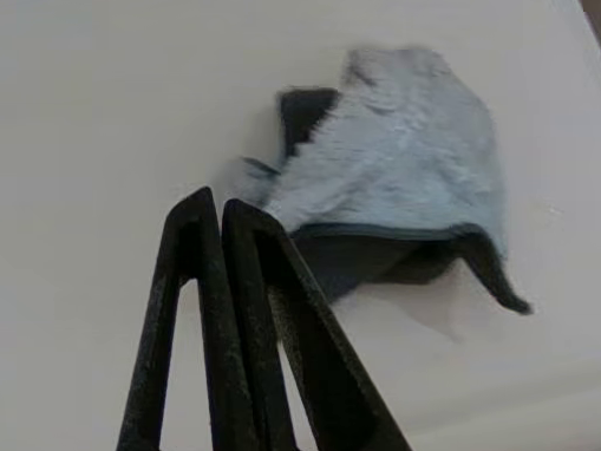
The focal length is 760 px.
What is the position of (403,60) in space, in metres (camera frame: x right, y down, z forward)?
(0.036, -0.061, 0.295)

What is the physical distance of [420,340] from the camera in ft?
1.064

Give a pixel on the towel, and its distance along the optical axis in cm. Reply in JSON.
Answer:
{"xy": [397, 161], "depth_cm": 28.6}

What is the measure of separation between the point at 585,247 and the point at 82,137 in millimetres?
226

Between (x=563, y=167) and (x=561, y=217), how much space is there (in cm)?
2.5

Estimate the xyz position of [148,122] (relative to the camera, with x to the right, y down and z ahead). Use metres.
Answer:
(-0.066, -0.044, 0.320)

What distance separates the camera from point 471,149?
30.2 cm

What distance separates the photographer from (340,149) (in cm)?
27.0

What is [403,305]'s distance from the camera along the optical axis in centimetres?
32.7

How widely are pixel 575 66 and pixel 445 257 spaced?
14.0 centimetres

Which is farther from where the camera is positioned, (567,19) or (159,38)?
(567,19)

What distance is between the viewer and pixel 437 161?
293mm

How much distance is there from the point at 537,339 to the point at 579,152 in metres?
0.094

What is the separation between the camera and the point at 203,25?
1.126 feet

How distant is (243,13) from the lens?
35.0 centimetres

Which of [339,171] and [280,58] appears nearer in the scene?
[339,171]

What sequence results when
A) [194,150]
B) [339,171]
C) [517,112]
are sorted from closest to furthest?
[339,171], [194,150], [517,112]

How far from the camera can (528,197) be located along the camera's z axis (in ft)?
1.187
